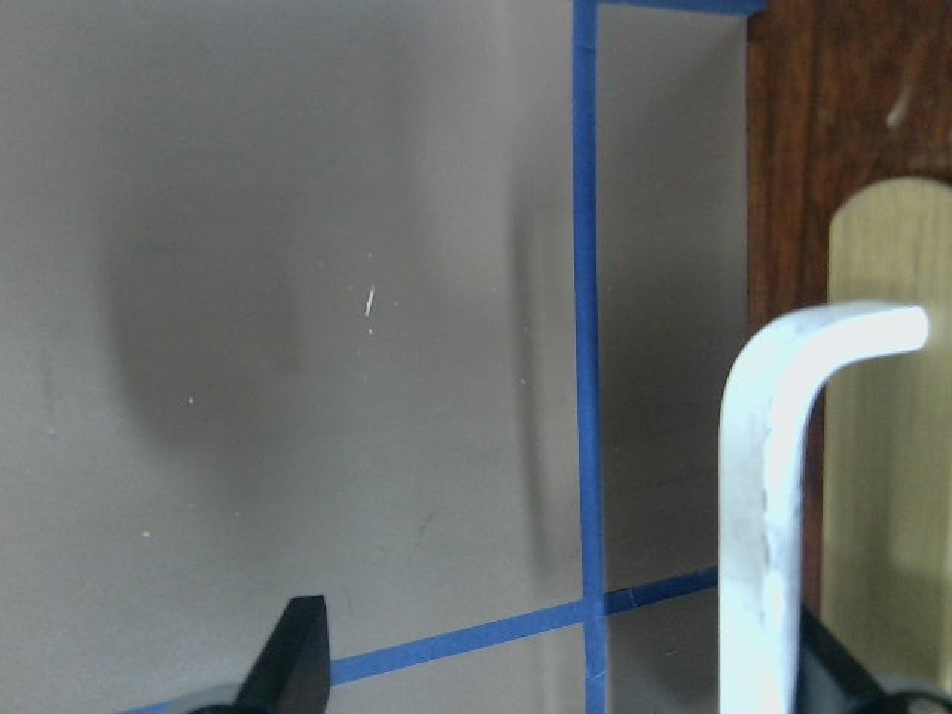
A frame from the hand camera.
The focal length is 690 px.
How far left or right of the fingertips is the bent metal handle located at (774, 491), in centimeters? Roughly 4.4 cm right.
